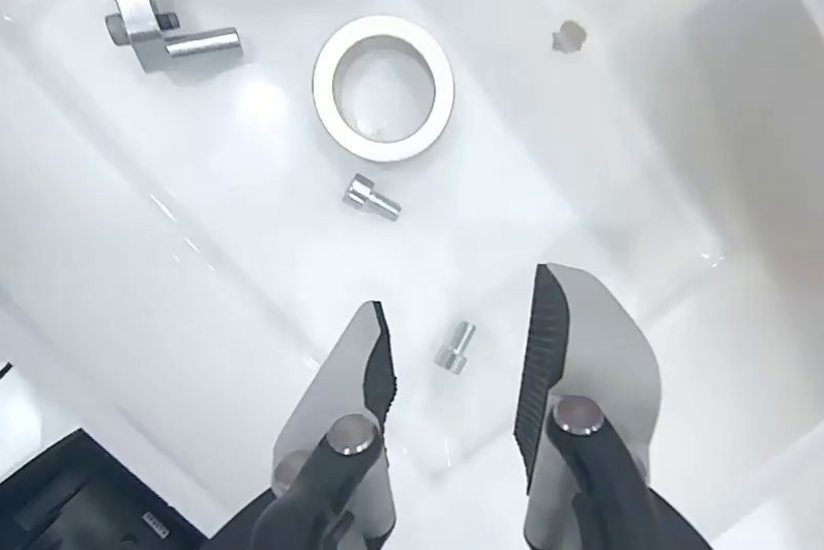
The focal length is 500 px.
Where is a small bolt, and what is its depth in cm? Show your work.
Position in the image: (362, 198)
Edges: (349, 186), (399, 215)
Size in pixels = sqrt((399 - 349)^2 + (215 - 186)^2) = 58 px
Physical size ≈ 2.3 cm
Depth = focal length * physical size / size in pixels = 500 * 2.3 / 58 = 19.8 cm
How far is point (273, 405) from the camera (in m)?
0.218
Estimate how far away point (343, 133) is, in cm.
18.9
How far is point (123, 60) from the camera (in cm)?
18.5
